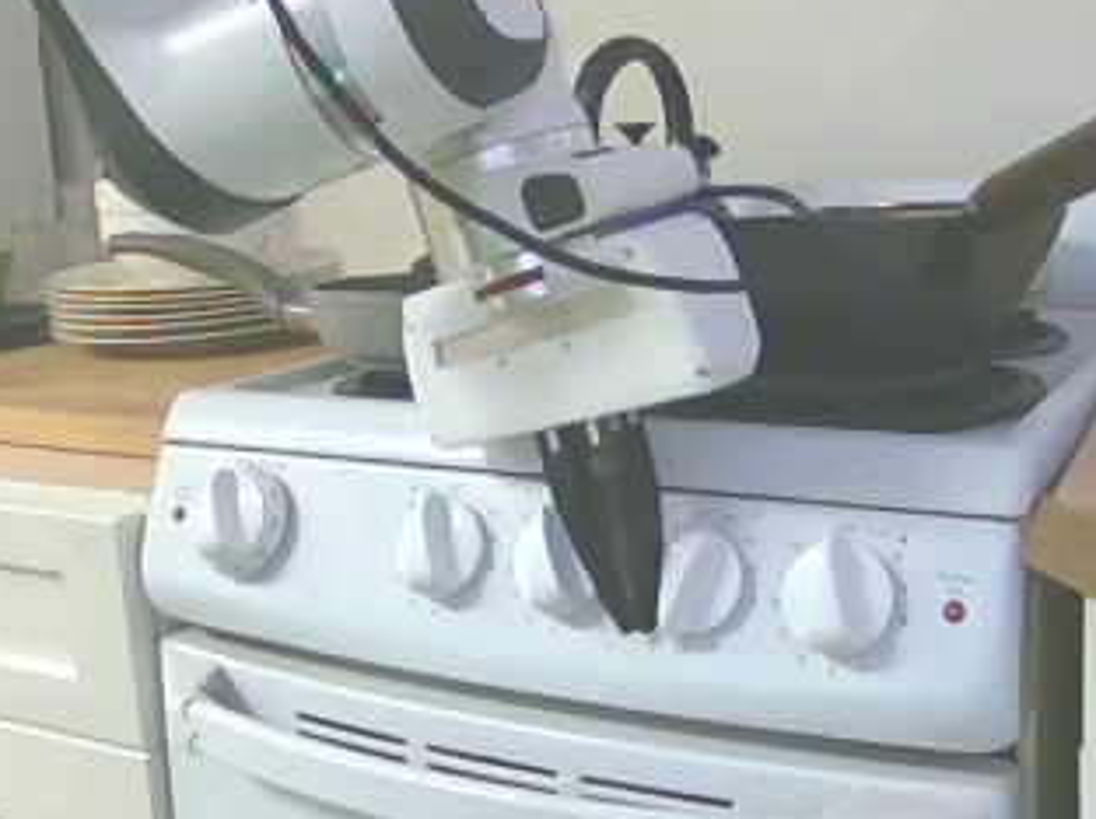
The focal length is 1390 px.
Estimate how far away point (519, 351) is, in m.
0.625
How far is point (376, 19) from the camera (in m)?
0.497
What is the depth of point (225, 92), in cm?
51.9
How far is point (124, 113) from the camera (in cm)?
53.1
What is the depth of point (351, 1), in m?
0.499
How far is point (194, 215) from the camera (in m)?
0.556
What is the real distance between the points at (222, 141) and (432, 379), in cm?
18.8
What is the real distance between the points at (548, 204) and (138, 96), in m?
0.164
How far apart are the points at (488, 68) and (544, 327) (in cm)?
13.8
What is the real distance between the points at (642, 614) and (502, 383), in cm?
12.1
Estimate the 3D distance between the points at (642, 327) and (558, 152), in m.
0.087
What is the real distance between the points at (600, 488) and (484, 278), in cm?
10.6
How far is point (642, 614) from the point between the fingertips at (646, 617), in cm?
1.5
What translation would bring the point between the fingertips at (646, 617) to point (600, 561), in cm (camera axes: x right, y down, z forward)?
-2.1, -2.6, -0.3
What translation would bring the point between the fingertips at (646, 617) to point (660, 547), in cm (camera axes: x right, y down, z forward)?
0.6, -3.3, -0.5
